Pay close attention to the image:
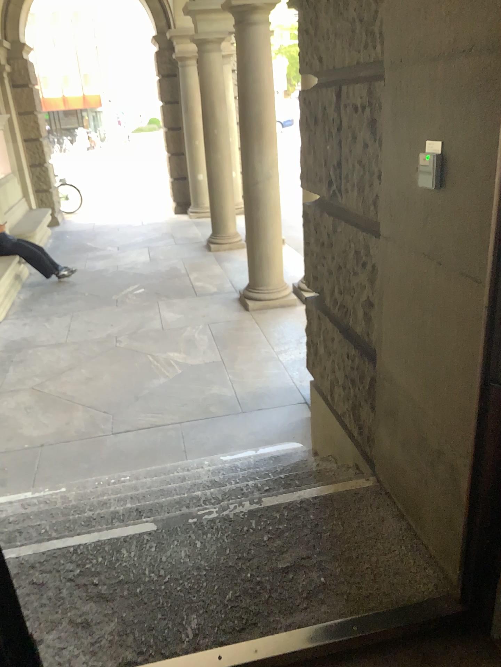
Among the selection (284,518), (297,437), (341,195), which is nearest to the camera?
(284,518)

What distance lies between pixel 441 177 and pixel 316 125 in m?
1.02

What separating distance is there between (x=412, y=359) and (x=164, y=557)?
1043mm

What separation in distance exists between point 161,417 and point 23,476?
1.06 m

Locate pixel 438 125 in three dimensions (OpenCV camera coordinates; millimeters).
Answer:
(468, -499, 1384)

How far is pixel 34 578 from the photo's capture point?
1.84 metres

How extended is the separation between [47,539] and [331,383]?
1422 mm

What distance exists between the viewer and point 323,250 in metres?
2.51

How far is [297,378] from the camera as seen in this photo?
4.67 meters

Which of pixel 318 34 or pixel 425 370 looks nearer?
pixel 425 370

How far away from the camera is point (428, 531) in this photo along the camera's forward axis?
179 cm

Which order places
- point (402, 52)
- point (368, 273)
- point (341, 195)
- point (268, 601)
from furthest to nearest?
point (341, 195) > point (368, 273) > point (268, 601) > point (402, 52)

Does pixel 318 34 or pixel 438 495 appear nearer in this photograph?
pixel 438 495

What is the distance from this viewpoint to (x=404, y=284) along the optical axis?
1.74m

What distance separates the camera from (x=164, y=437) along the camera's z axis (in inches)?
156

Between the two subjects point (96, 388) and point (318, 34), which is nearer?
point (318, 34)

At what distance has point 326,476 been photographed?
2.42 metres

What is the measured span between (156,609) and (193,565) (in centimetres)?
19

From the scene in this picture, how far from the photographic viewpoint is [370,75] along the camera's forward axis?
1863 millimetres

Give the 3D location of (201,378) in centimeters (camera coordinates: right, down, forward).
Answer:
(-42, 45, 483)

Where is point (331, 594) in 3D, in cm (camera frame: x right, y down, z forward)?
(25, 80, 167)

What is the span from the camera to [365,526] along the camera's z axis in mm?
1929

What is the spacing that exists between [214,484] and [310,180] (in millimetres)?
1455
